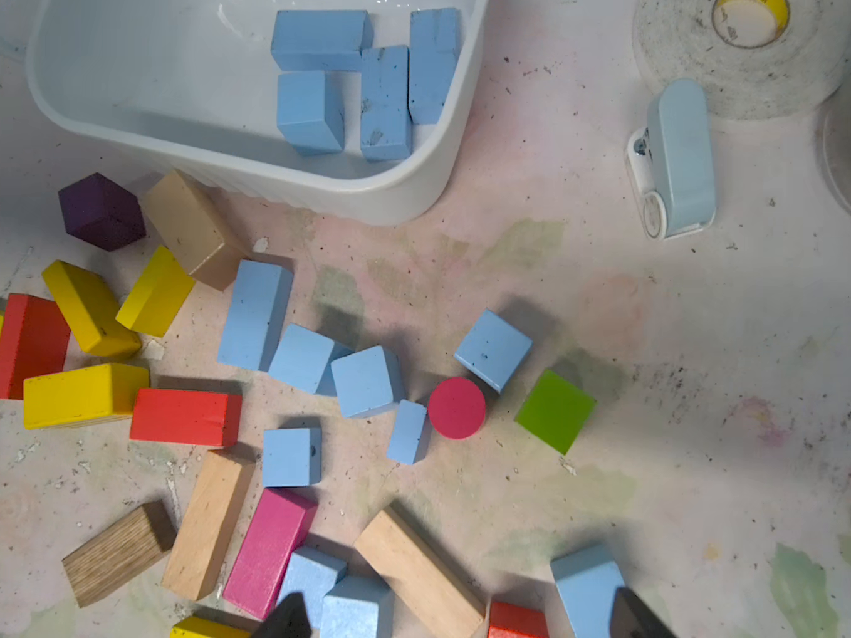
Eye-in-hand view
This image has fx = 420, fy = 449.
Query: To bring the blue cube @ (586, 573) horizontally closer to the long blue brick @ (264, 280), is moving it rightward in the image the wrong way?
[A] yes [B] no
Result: [A]
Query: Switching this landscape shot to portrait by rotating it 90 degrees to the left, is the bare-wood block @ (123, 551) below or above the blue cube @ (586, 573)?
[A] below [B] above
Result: [A]
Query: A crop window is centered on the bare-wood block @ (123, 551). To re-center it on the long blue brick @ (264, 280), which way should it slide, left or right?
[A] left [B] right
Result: [B]
